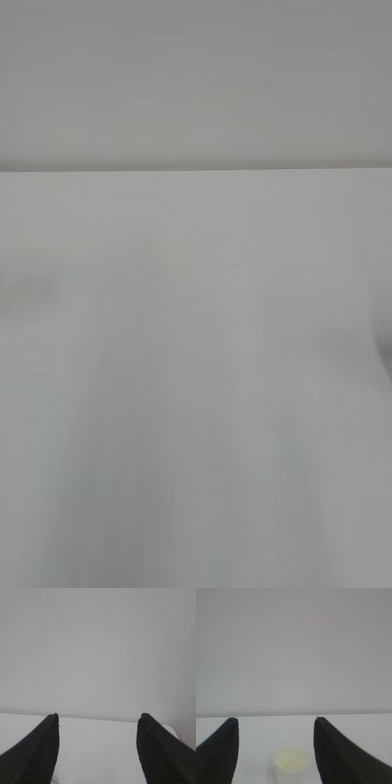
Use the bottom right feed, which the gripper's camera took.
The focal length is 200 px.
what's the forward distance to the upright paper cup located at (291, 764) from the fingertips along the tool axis 268 mm
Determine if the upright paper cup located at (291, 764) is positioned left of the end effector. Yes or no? no
